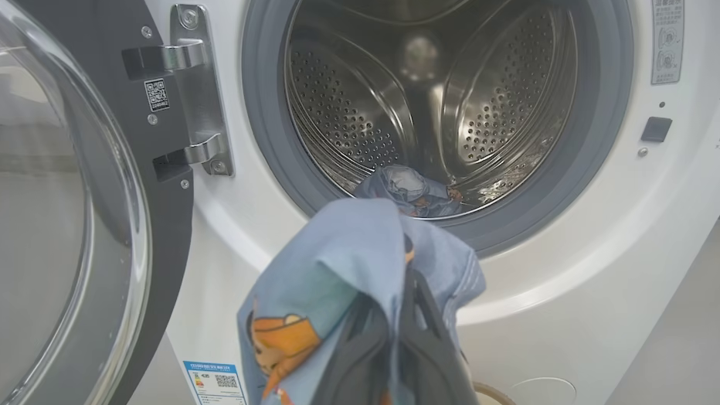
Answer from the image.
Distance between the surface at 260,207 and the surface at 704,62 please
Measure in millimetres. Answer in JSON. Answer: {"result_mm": 396}
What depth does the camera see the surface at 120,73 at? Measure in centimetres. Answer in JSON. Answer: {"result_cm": 23.8}
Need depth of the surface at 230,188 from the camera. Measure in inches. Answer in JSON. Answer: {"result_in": 14.1}
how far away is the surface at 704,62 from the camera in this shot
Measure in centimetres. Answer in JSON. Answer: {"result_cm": 26.3}
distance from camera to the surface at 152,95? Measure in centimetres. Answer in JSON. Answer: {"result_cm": 26.1}
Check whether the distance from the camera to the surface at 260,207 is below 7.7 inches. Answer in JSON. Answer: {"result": false}
